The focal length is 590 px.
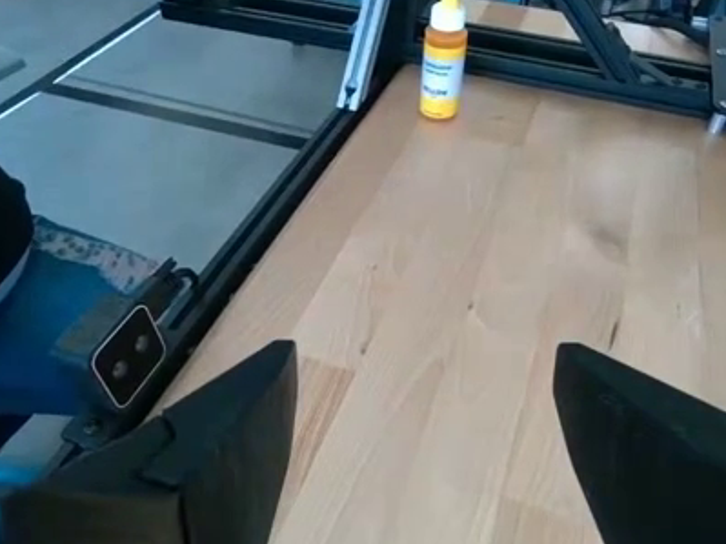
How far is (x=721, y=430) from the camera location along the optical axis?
0.228 ft

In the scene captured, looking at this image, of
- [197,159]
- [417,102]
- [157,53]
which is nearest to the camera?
[417,102]

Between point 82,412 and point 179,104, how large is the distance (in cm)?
201.5

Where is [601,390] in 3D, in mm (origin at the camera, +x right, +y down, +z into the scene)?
(36, 18, 87)

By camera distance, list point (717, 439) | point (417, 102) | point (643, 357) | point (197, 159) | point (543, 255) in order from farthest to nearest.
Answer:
point (197, 159) → point (417, 102) → point (543, 255) → point (643, 357) → point (717, 439)

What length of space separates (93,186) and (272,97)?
0.717 m

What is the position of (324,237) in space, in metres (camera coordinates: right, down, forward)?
(-0.027, -0.025, 0.424)

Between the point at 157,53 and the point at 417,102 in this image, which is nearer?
the point at 417,102

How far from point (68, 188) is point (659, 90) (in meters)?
1.722

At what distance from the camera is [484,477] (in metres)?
0.297

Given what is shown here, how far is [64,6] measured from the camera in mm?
2789

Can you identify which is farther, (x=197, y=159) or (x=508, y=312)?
(x=197, y=159)

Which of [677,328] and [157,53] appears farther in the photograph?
[157,53]

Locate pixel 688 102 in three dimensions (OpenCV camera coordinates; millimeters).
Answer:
(297, -154, 527)

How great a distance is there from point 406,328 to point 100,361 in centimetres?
17.2

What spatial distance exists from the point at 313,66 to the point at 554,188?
205.8 centimetres

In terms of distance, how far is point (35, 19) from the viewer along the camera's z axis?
2.693m

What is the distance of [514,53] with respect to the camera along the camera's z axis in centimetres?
60.1

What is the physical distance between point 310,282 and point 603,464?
314 millimetres

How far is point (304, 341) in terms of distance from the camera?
0.358 meters

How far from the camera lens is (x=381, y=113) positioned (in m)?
0.540

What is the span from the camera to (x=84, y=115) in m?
2.102

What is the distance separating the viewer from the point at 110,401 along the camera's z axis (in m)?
0.300
